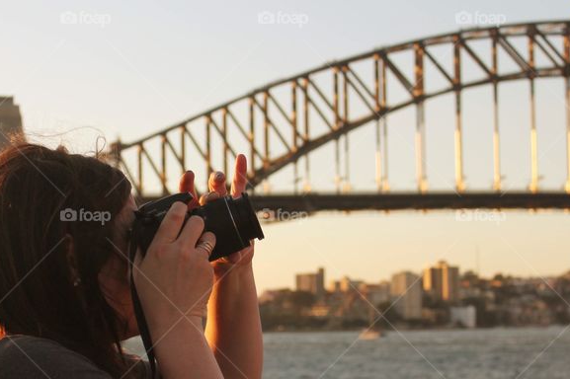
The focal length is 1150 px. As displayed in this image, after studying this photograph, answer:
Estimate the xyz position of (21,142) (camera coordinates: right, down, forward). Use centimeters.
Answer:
(-41, -7, 176)

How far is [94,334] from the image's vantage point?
1573mm

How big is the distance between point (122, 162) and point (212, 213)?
23 cm

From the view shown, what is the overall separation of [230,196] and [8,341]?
0.45 meters

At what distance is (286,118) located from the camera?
46979 mm

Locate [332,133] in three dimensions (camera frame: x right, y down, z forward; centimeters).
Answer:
(186, -219, 4539)

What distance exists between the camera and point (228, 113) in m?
53.0

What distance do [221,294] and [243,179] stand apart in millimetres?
221

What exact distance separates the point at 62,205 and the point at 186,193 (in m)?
0.21

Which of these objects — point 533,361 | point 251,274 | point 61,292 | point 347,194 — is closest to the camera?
point 61,292

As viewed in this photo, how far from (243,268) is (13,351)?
60 cm

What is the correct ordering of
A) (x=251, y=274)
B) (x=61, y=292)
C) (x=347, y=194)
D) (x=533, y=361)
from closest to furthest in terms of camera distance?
(x=61, y=292)
(x=251, y=274)
(x=347, y=194)
(x=533, y=361)

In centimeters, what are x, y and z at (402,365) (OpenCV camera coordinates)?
(690, 1034, 6715)

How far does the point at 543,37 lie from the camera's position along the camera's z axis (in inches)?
1910

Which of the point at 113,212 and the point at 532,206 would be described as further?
the point at 532,206

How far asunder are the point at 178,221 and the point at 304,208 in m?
40.1

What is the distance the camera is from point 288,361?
73.4 m

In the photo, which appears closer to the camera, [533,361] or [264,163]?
[264,163]

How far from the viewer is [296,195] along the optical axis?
4210 cm

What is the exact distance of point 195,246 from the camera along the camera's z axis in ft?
5.28

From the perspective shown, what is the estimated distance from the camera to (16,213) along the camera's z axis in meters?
1.58

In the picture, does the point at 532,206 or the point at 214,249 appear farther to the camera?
the point at 532,206

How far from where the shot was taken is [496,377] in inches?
2016
